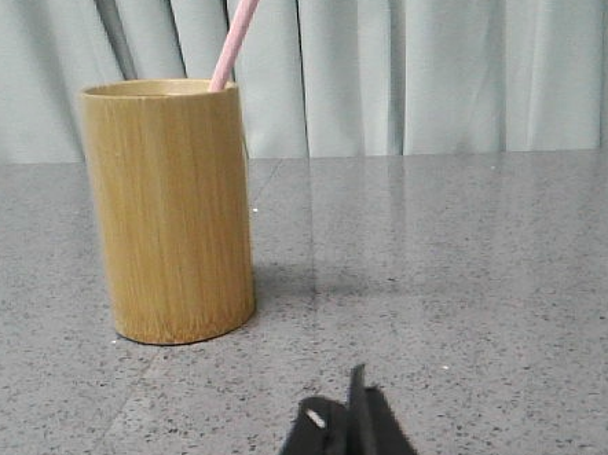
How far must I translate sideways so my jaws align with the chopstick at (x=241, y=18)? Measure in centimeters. 4.7 cm to the left.
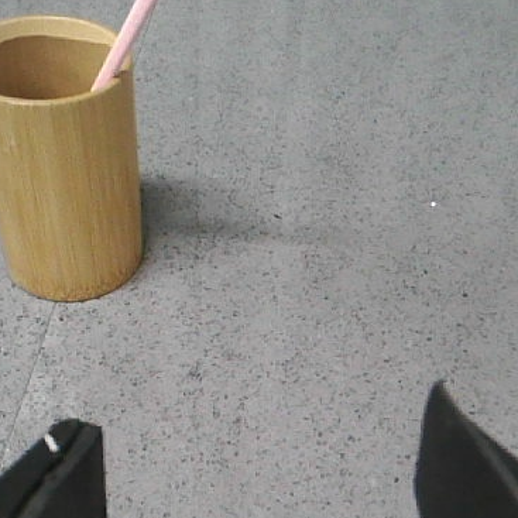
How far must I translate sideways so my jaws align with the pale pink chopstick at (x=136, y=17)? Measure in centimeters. 5.0 cm to the left.
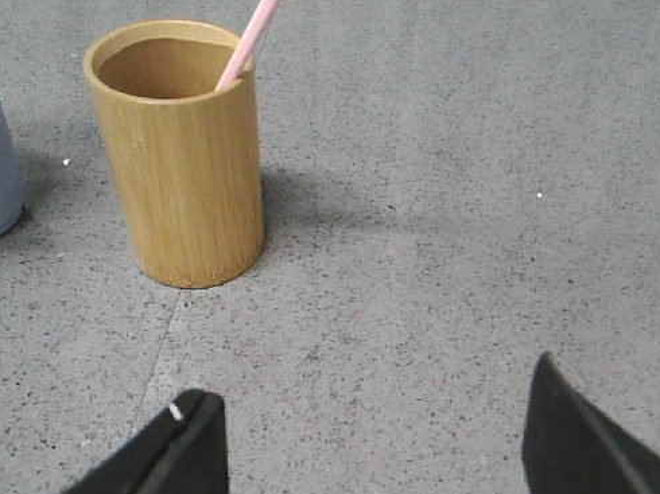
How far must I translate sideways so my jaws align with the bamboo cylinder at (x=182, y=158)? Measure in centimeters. 9.2 cm to the left.
